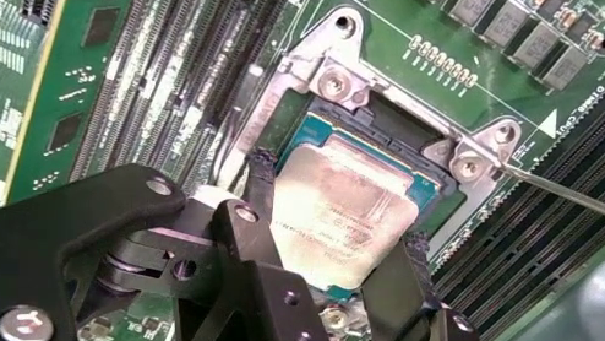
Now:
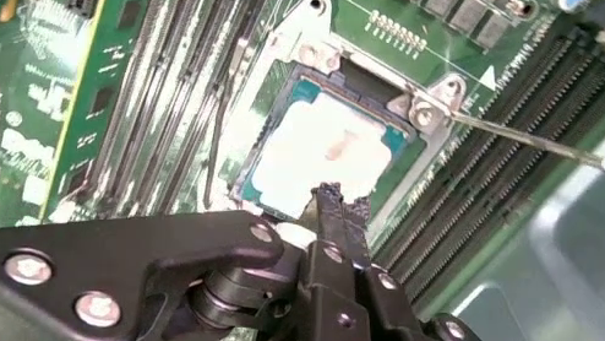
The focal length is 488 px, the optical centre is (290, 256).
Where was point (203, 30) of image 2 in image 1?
[199, 48]
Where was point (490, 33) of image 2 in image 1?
[561, 71]
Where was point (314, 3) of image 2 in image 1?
[340, 22]
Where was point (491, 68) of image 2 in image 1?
[555, 112]
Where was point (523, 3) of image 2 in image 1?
[603, 35]
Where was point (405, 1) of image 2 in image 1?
[457, 26]
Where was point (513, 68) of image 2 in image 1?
[581, 112]
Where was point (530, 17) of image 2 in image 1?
out of view
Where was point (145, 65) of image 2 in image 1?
[124, 88]
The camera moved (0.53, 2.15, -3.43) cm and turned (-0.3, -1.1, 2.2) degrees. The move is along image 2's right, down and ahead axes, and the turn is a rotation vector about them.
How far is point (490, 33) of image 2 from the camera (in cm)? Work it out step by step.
Match in image 1: (561, 71)
Lens distortion: small
Without the rotation = (561, 71) rotated by (0.3, 1.1, -2.2) degrees = (566, 55)
Parallax in x = 566 − 490 = 76 px
Pixels from centre = 566 − 290 = 276 px
Depth = (focal length × move right − pixels from centre × move ahead) ÷ parallax = (488 × 0.53 − 276 × (-3.43)) ÷ 76 = (258.64 − (-946.68)) ÷ 76 = 1205.32 ÷ 76 = 15.9 cm
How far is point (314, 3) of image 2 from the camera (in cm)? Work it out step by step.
Match in image 1: (340, 22)
Lens distortion: small
Without the rotation = (340, 22) rotated by (0.3, 1.1, -2.2) degrees = (341, 16)
Parallax in x = 341 − 314 = 27 px
Pixels from centre = 341 − 290 = 51 px
Depth = (focal length × move right − pixels from centre × move ahead) ÷ parallax = (488 × 0.53 − 51 × (-3.43)) ÷ 27 = (258.64 − (-174.93)) ÷ 27 = 433.57 ÷ 27 = 16.1 cm
